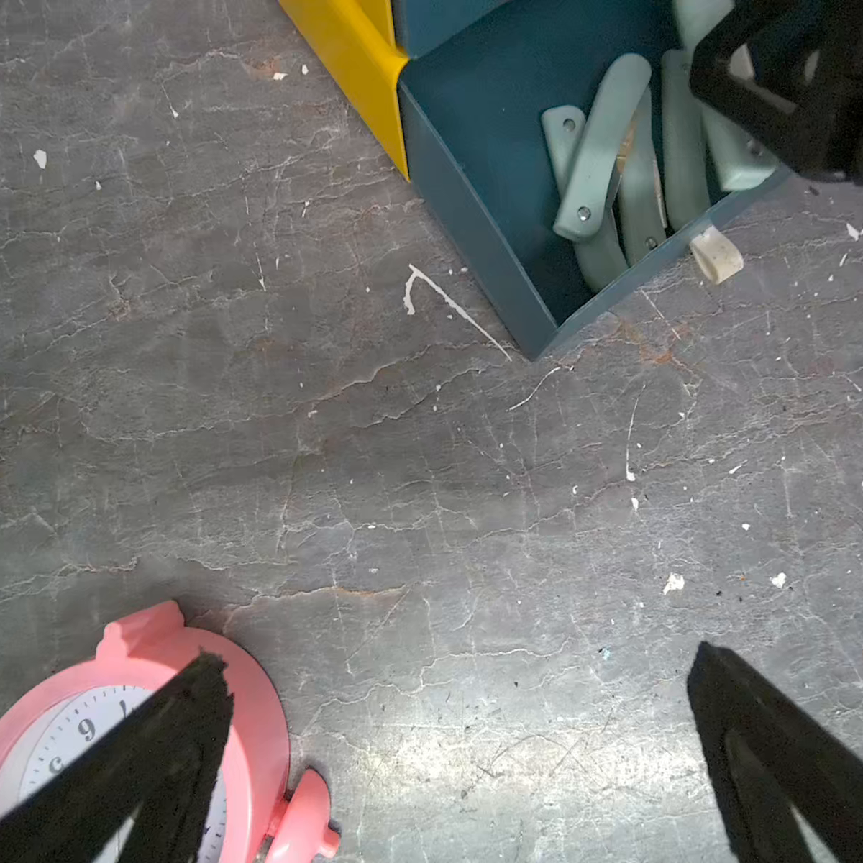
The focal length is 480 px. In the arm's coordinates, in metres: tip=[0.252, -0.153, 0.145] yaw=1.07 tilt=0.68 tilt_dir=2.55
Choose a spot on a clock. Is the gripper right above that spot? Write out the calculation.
Clock: at (260, 718)
Spot straight below the gripper: (444, 591)
Offset right in the image ≈ -0.075 m
Offset up in the image ≈ -0.044 m
Image right, in the arm's axes = (cos(yaw), sin(yaw)) = (cos(1.07), sin(1.07)) = (0.480, 0.877)
Image up, in the arm's axes = (-sin(yaw), cos(yaw)) = (-0.877, 0.480)
Move = offset right × image right + offset up × image up = -0.075 × (0.480, 0.877) + (-0.044) × (-0.877, 0.480) = (0.003, -0.087) m
New position = tip + move = (0.252, -0.153) + (0.003, -0.087) = (0.255, -0.240) m
Length of the move = √(0.003² + (-0.087)²) = 0.087 m
Lined up (within 0.02 m)? 0.087 ≥ 0.02, so no
